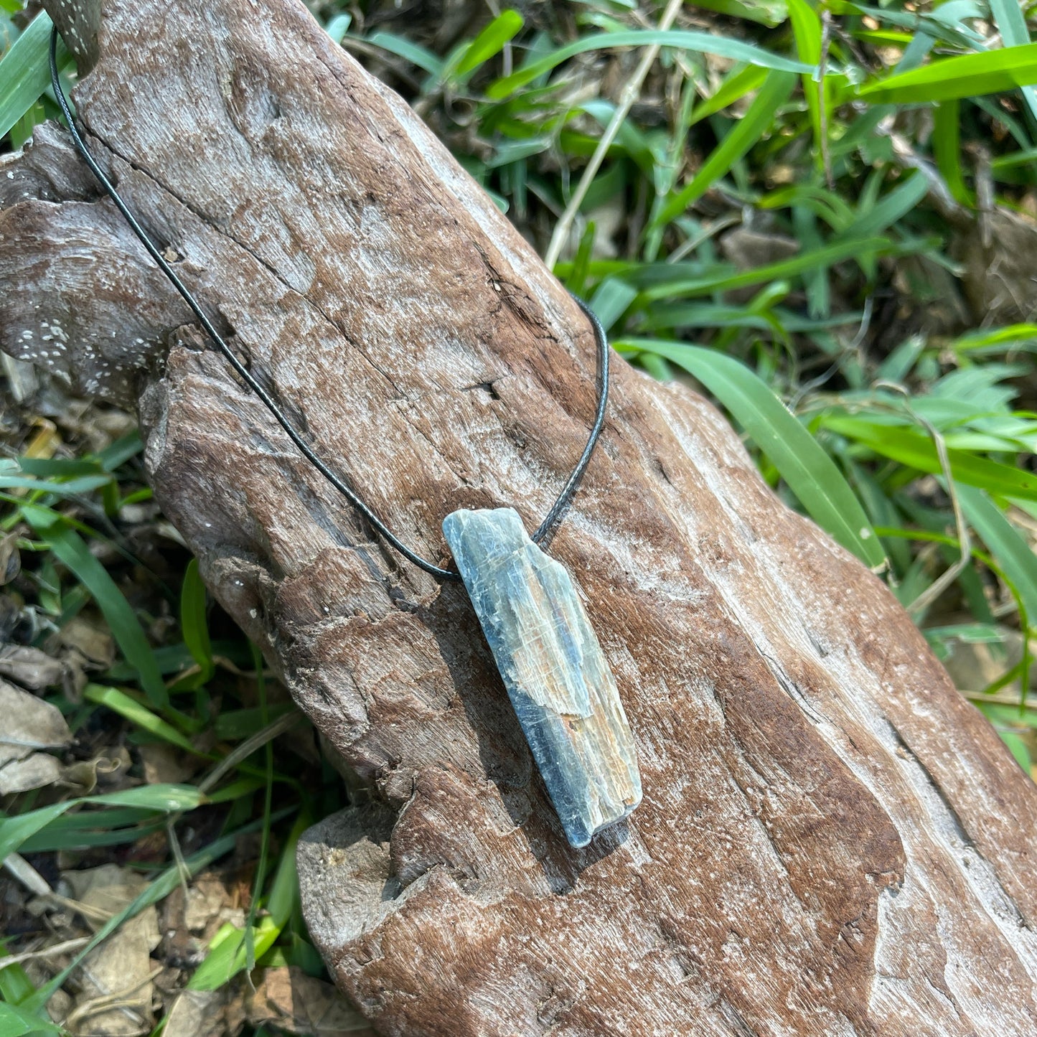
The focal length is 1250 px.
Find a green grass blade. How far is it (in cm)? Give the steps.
Position in the image: (645, 41)
Endpoints: (486, 91), (810, 67)
Size in the image = √((810 - 486)² + (91 - 67)²) = 325 px
Actual size ≈ 6.8 cm
Distance from the camera = focal length · actual size / size in the image = 1250 · 6.8 / 325 = 26.2 cm
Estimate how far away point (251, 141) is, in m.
0.210
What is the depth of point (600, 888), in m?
0.200
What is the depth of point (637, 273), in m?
0.298
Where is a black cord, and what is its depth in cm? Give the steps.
Position in the image: (279, 414)
Endpoints: (51, 82), (561, 513)
Size in the image = √((561 - 51)² + (513 - 82)²) = 668 px
Actual size ≈ 11.1 cm
Distance from the camera = focal length · actual size / size in the image = 1250 · 11.1 / 668 = 20.8 cm
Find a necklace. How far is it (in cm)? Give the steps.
Position in the image: (498, 596)
Endpoints: (56, 35), (635, 806)
Size in the image = √((635 - 56)² + (806 - 35)²) = 964 px
Actual size ≈ 15.4 cm
Distance from the camera = focal length · actual size / size in the image = 1250 · 15.4 / 964 = 20.0 cm
